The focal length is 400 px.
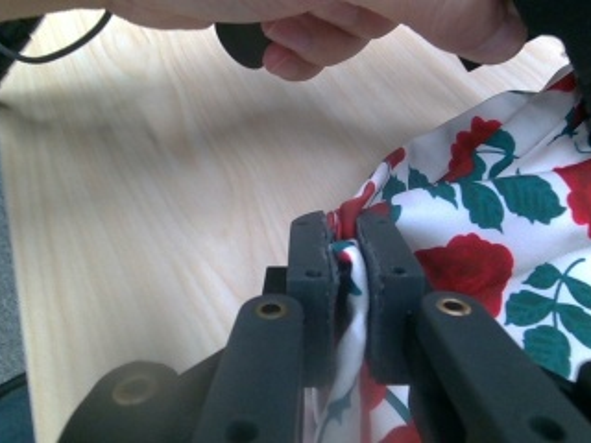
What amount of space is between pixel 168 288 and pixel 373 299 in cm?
8.4

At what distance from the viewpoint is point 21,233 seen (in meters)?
0.152

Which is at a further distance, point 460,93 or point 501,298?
point 460,93

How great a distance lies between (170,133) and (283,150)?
0.166ft

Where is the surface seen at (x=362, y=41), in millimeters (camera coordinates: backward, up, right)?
(-125, 56, 21)

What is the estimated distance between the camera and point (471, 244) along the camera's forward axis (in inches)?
4.46

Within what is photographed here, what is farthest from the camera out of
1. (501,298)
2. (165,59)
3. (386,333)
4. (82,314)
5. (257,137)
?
(165,59)

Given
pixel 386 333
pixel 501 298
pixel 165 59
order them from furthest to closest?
1. pixel 165 59
2. pixel 501 298
3. pixel 386 333

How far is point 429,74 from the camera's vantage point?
191 millimetres

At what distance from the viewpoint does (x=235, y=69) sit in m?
0.198

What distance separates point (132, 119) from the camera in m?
0.183

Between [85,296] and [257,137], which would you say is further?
[257,137]

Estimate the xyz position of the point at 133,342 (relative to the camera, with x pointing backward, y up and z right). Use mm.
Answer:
(-129, -39, -51)

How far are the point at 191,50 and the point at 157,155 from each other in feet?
0.233

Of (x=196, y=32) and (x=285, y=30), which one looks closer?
(x=285, y=30)

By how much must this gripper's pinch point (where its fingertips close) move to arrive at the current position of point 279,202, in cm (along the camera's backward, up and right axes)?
(-4.3, 1.4, -1.7)

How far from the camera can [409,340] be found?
0.077 m

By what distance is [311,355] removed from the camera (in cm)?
8.0

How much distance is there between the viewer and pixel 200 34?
0.704ft

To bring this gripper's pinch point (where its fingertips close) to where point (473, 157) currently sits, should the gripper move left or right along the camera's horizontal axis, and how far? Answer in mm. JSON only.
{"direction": "right", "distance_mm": 45}

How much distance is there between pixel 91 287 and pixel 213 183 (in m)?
0.058

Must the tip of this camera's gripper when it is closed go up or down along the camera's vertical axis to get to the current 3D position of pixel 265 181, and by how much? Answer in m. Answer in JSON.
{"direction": "up", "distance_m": 0.022}

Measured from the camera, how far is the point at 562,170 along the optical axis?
0.126 metres

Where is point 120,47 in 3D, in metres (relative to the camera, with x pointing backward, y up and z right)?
(-0.212, 0.092, -0.091)

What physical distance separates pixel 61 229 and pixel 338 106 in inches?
4.92

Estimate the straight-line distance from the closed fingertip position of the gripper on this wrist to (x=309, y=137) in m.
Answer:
0.074

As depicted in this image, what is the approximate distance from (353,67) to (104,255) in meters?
0.140
